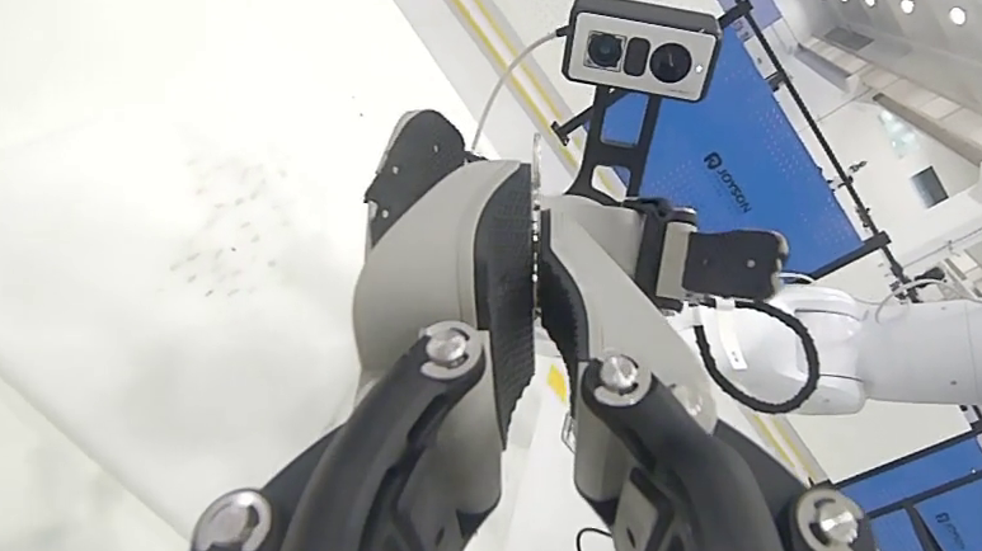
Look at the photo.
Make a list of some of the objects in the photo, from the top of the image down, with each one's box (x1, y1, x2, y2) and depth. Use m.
blue partition panel: [606, 32, 860, 273], 3.152 m
silver metal object: [422, 321, 481, 380], 0.092 m
silver metal object: [596, 352, 652, 406], 0.089 m

